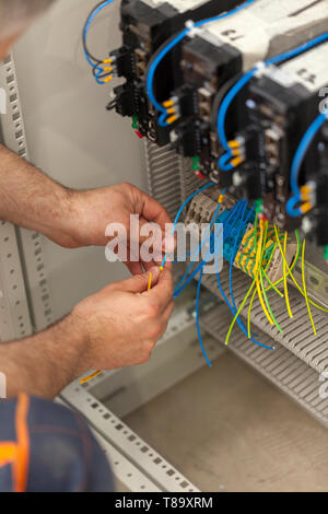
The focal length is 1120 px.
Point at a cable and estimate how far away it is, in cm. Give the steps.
Location: (250, 289)
Opposite edges: (227, 343), (262, 226)
Apparent size = √((262 - 227)² + (343 - 226)²) = 122 px
Actual size ≈ 16.5 cm
Distance from the camera = focal length · actual size / apparent size = 1120 · 16.5 / 122 = 151.5 cm
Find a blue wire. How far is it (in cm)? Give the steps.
Location: (234, 312)
Opposite edges: (215, 258), (266, 349)
Apparent size = √((266 - 215)² + (349 - 258)²) = 104 px
Actual size ≈ 16.0 cm
Distance from the camera = focal length · actual size / apparent size = 1120 · 16.0 / 104 = 172.3 cm
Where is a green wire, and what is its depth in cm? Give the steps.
Location: (269, 303)
Opposite edges: (261, 269), (280, 333)
Apparent size = √((280 - 261)² + (333 - 269)²) = 67 px
Actual size ≈ 9.2 cm
Distance from the camera = focal length · actual size / apparent size = 1120 · 9.2 / 67 = 153.8 cm
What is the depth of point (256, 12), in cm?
137.8
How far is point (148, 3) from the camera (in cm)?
137.9
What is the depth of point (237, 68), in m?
1.307
